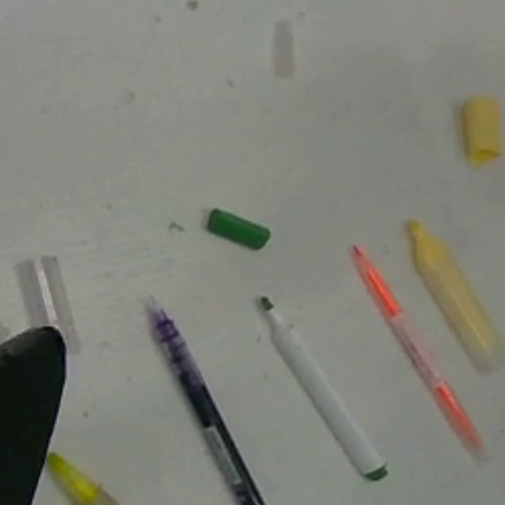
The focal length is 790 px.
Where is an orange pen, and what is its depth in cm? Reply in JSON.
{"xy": [390, 307], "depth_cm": 44.4}
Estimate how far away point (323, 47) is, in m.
0.474
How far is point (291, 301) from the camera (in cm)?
41.2
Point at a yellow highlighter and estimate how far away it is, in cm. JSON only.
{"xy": [435, 262], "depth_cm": 46.6}
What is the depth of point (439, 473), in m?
0.438
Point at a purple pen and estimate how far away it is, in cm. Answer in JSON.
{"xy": [213, 430], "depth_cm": 36.2}
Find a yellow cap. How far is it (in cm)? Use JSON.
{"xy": [481, 114], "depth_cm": 51.9}
